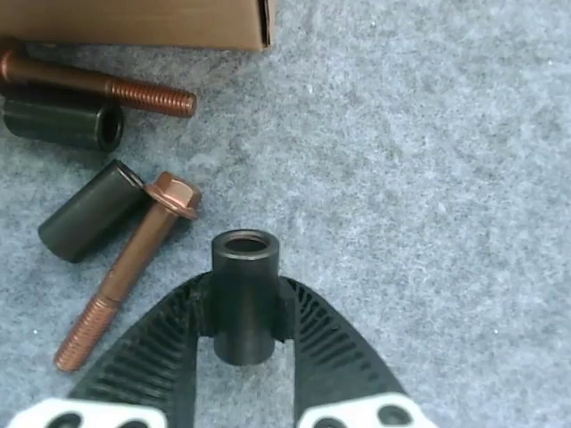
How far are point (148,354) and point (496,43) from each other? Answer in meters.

0.149 meters

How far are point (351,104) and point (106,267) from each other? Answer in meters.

0.105 meters

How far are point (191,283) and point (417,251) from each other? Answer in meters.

0.077 meters

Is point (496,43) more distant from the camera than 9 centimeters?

Yes

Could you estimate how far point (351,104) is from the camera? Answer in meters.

0.145 meters

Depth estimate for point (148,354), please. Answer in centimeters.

8.8 centimeters

